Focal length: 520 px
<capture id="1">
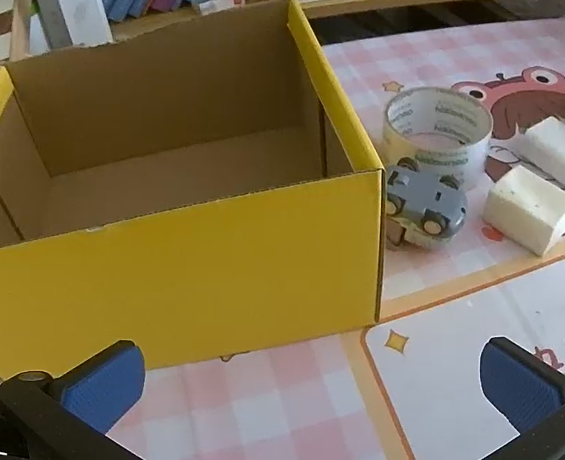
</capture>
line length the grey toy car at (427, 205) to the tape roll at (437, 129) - 13.6 centimetres.
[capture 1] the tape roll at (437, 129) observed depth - 41.1 centimetres.
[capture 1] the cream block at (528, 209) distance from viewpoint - 30.6 centimetres.
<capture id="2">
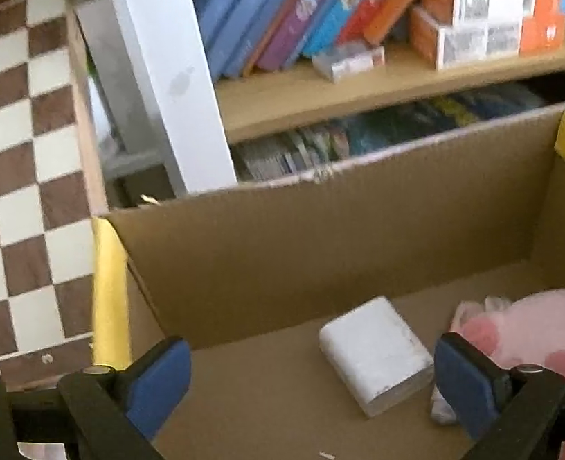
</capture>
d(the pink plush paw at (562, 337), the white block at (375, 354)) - 9.5 centimetres.
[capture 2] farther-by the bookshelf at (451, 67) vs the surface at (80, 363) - 15.2 centimetres.
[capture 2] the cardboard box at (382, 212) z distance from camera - 25.0 centimetres.
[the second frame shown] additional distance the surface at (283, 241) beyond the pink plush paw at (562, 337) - 5.5 centimetres.
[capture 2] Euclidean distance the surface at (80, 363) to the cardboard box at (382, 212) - 17.6 centimetres.
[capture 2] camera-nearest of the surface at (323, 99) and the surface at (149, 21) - The surface at (149, 21).
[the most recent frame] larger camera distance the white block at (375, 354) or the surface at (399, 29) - The surface at (399, 29).
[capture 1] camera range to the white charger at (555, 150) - 35.0 centimetres.
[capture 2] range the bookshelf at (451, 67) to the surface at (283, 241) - 25.6 centimetres.
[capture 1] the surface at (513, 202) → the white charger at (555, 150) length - 8.1 centimetres.
